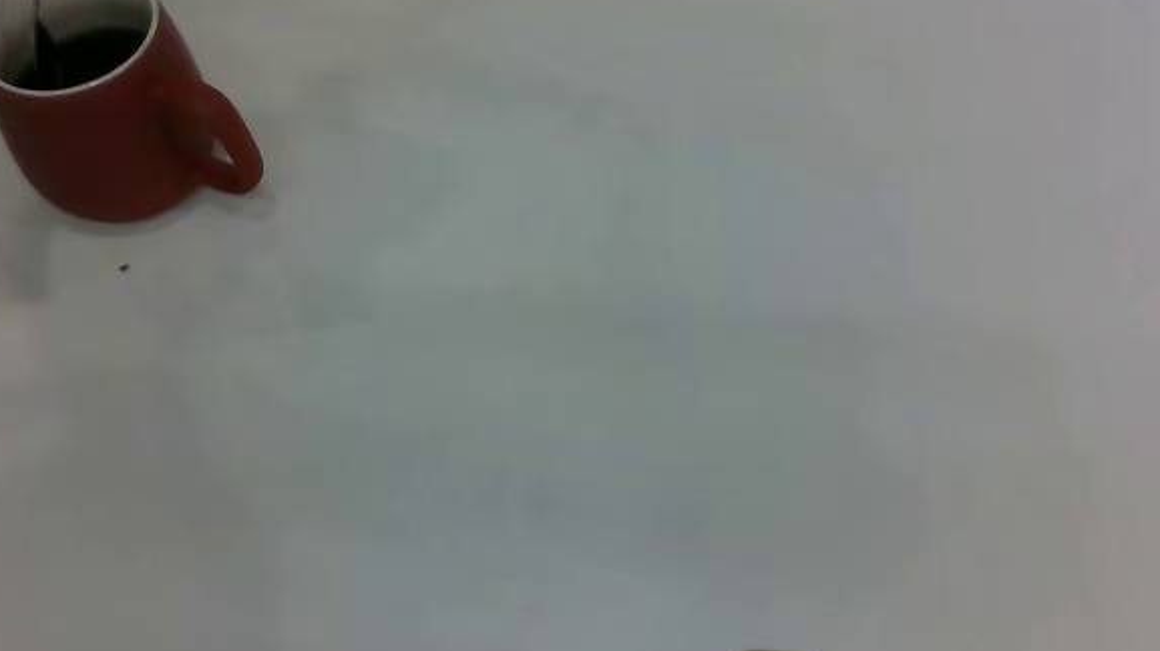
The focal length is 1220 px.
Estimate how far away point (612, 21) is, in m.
0.58
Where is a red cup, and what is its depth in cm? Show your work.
Location: (111, 149)
Edges: (12, 154), (192, 60)
Apparent span = √((192 - 12)² + (154 - 60)²) = 203 px
Real span ≈ 8.0 cm
Depth = focal length · real span / apparent span = 1220 · 8.0 / 203 = 48.1 cm
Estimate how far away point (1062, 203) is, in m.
0.53
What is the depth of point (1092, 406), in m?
0.48
